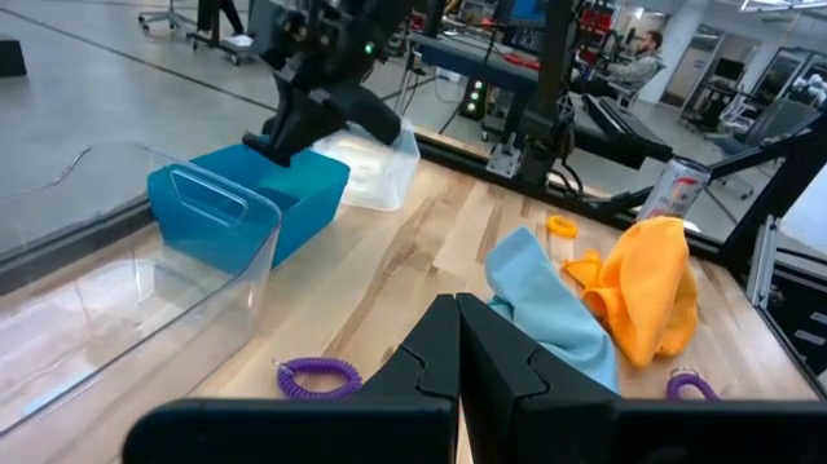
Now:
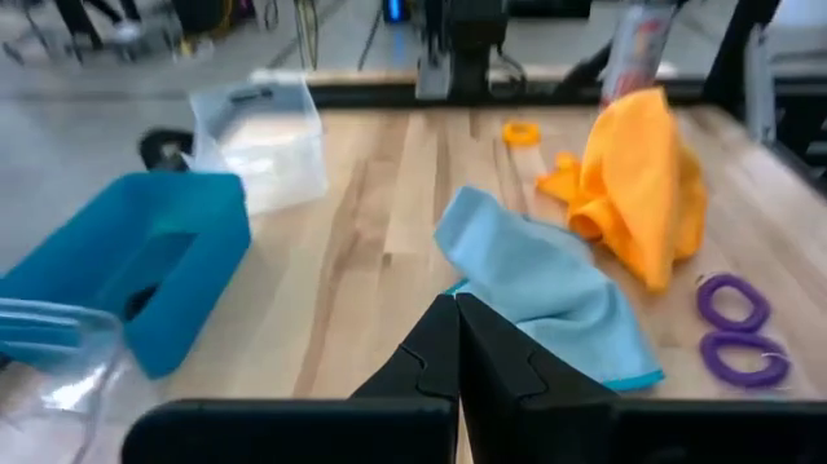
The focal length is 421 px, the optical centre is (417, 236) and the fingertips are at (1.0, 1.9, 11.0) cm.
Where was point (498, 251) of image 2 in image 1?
[531, 282]
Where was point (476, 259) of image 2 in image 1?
[512, 282]
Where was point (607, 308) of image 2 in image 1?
[598, 353]
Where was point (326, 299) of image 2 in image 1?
[381, 277]
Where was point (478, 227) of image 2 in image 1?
[521, 261]
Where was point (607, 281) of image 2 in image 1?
[604, 333]
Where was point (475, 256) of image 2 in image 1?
[511, 281]
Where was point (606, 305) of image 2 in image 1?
[598, 351]
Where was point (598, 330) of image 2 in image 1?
[587, 365]
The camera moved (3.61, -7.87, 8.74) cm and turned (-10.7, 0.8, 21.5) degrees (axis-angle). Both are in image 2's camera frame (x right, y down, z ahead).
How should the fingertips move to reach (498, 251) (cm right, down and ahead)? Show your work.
Match in image 1: (531, 282)
Lens distortion: small
Corrected for the turn = (531, 282) rotated by (10.7, -0.8, -21.5) degrees = (520, 161)
Shift in y = 161 - 251 = -90 px
Pixels from centre = 161 - 236 = -75 px
Depth = (focal length * move down - pixels from centre * move ahead) / shift = (421 * (-7.87) - (-75) * 8.74) / (-90) = (-3313.27 - (-655.5)) / (-90) = -2657.77 / (-90) = 29.5 cm
Right of the camera = (x - centre x) * depth / focal length = (498 - 417) * 29.5 / 421 = 5.7 cm
Down from the camera = (y - centre y) * depth / focal length = (251 - 236) * 29.5 / 421 = 1.1 cm
Offset = (right, down, depth) - fingertips = (5.7, 1.1, 29.5) - (1.0, 1.9, 11.0) = (4.7, -0.8, 18.5) cm
Between the fingers? no
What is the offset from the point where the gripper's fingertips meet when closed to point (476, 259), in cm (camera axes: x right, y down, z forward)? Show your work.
Match in image 1: (512, 282)
Lens distortion: small
Corrected for the turn = (512, 282) rotated by (10.7, -0.8, -21.5) degrees = (502, 168)
Shift in y = 168 - 259 = -91 px
Pixels from centre = 168 - 236 = -68 px
Depth = (focal length * move down - pixels from centre * move ahead) / shift = (421 * (-7.87) - (-68) * 8.74) / (-91) = (-3313.27 - (-594.32)) / (-91) = -2718.95 / (-91) = 29.9 cm
Right of the camera = (x - centre x) * depth / focal length = (476 - 417) * 29.9 / 421 = 4.2 cm
Down from the camera = (y - centre y) * depth / focal length = (259 - 236) * 29.9 / 421 = 1.6 cm
Offset = (right, down, depth) - fingertips = (4.2, 1.6, 29.9) - (1.0, 1.9, 11.0) = (3.2, -0.3, 18.9) cm
Between the fingers? no
